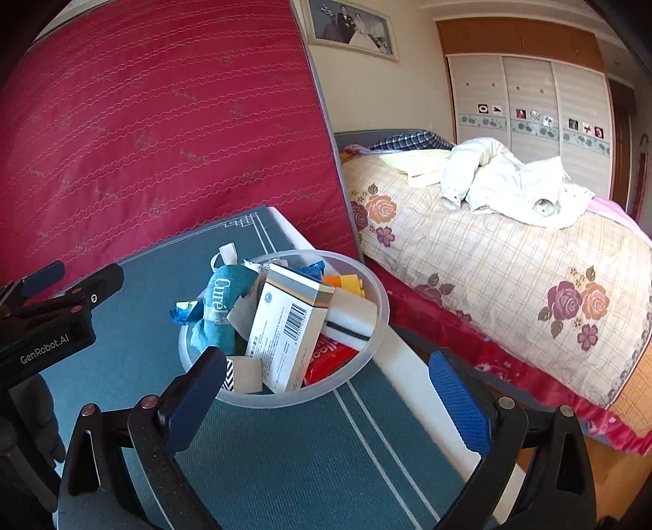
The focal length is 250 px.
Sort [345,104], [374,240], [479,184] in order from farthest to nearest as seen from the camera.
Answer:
[345,104]
[374,240]
[479,184]

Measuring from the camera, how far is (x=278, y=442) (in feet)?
0.557

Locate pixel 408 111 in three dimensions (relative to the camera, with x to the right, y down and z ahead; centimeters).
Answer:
(83.8, -169.5, 208.3)

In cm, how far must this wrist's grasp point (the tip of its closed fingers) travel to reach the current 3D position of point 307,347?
6.5

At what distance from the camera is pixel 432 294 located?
85.4cm

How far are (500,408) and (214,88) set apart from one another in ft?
3.122

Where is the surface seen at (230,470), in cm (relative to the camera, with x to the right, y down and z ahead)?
(-7.7, 15.6, 14.6)

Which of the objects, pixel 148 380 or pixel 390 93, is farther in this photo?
pixel 390 93

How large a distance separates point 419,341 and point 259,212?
786 millimetres

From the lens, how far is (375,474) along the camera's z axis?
139mm

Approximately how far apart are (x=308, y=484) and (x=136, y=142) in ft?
2.955

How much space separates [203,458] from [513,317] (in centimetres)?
84.6

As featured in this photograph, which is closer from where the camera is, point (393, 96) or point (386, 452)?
point (386, 452)

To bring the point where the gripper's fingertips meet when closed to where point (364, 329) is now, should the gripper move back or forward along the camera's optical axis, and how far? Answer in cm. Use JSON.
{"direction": "forward", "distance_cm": 7.0}

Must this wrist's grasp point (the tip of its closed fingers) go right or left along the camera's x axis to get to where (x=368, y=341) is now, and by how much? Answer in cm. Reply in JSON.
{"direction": "right", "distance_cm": 3.4}

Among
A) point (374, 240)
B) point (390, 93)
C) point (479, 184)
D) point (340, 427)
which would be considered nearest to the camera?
point (340, 427)

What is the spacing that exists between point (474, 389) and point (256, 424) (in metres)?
0.180

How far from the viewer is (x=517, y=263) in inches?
25.26

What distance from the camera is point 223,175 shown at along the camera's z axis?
2.235 feet

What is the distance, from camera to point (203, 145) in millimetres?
633

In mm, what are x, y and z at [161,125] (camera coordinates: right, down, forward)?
(-517, -474, 553)

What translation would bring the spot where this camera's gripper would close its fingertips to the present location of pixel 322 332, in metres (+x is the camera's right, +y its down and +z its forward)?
(-0.004, 0.010, 0.076)

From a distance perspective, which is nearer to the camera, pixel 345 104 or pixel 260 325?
pixel 260 325

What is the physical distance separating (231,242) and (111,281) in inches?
14.88

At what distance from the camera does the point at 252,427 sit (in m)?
0.180

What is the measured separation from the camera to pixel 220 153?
66.0cm

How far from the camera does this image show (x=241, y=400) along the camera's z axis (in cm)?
16.9
